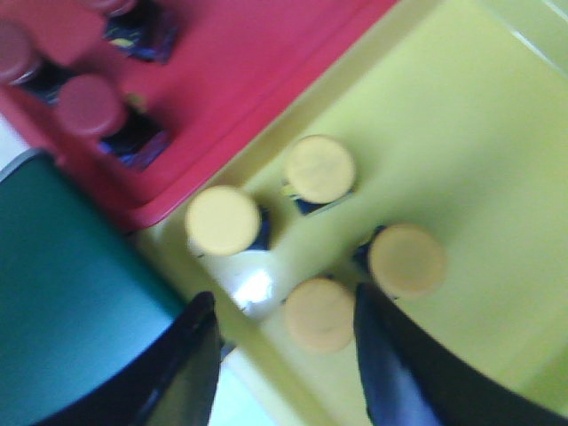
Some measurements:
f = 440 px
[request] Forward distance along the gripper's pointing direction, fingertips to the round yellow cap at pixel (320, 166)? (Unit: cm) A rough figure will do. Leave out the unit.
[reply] 13
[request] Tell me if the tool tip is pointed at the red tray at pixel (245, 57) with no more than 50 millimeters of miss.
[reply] no
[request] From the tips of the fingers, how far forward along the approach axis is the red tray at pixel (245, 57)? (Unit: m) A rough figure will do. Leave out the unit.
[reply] 0.24
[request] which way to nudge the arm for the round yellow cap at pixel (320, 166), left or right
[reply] right
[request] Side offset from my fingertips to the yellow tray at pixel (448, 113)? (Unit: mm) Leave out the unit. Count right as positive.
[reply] +113
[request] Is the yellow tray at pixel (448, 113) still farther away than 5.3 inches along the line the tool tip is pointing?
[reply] yes
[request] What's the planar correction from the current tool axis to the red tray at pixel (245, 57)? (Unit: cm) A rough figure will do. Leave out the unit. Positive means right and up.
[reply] [-3, +6]
